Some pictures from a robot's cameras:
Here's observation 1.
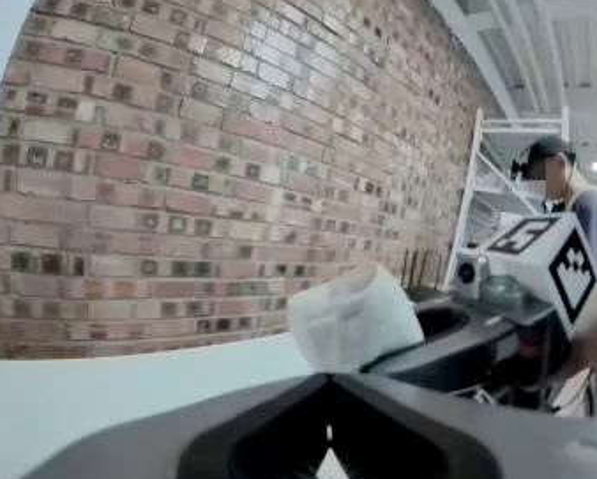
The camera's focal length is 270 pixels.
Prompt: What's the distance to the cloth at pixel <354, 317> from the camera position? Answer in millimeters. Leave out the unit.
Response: 137

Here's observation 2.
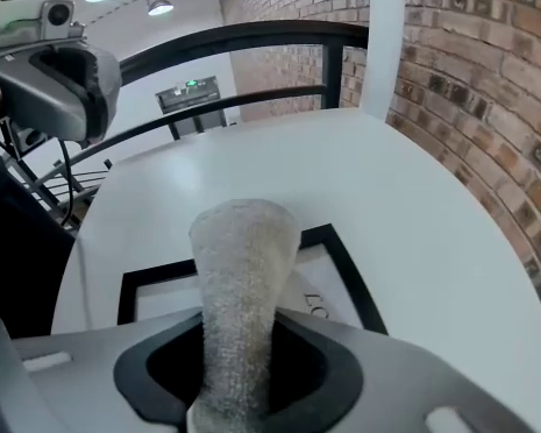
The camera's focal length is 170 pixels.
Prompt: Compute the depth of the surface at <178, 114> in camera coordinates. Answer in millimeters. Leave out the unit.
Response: 520

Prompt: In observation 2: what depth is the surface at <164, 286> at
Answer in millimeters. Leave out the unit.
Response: 131

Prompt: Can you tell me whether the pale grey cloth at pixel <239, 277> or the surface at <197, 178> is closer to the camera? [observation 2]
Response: pale grey cloth at pixel <239, 277>

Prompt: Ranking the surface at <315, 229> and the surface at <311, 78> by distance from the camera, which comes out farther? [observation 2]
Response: surface at <311, 78>

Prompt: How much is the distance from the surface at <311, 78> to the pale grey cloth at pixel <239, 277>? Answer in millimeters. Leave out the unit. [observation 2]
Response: 1273

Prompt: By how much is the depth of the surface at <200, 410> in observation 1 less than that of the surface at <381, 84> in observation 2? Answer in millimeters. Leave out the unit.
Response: 321

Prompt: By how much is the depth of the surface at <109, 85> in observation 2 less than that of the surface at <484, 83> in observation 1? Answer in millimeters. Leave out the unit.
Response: 1612

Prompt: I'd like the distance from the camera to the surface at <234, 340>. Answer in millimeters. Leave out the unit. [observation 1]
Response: 842

